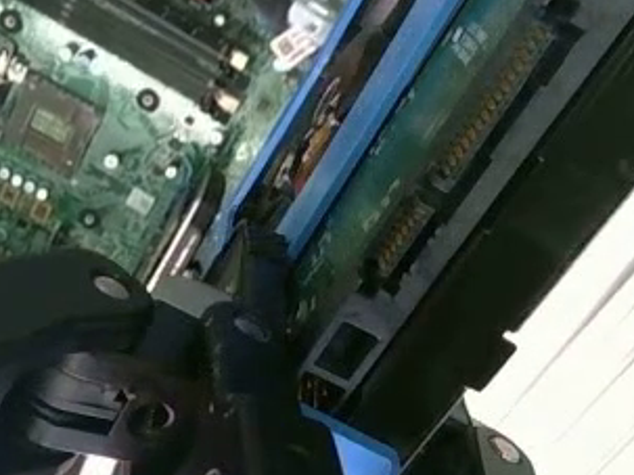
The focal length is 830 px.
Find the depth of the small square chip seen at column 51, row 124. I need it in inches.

16.8 inches

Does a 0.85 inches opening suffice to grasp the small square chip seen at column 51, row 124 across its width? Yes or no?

no

